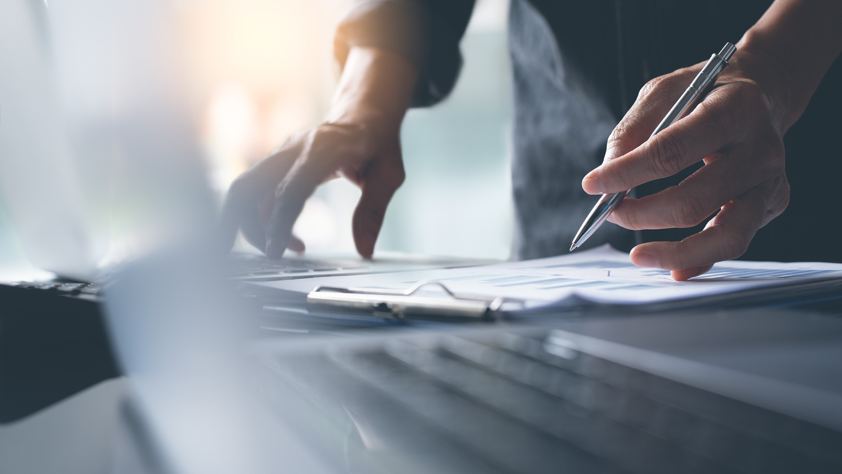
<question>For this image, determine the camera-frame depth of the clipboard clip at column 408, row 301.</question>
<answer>30.2 centimeters</answer>
